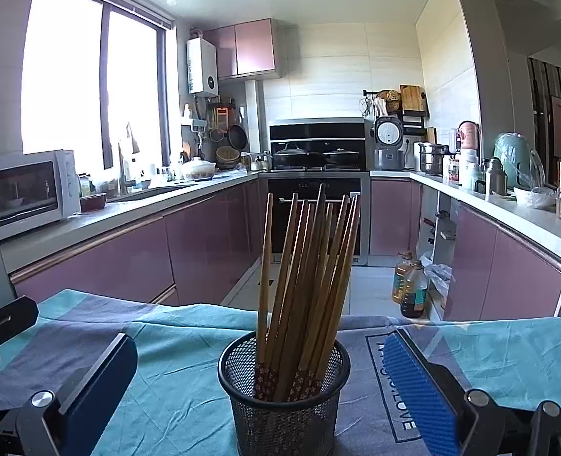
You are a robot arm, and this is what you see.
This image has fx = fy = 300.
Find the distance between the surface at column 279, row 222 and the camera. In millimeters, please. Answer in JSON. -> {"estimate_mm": 2568}
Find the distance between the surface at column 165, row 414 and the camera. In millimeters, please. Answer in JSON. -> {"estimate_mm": 239}
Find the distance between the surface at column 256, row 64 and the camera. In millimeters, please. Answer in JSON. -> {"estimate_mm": 2524}
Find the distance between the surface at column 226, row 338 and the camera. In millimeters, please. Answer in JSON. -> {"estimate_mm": 361}
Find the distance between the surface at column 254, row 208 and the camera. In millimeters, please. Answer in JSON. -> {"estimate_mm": 2511}
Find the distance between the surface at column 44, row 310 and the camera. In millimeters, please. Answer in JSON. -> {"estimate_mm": 417}
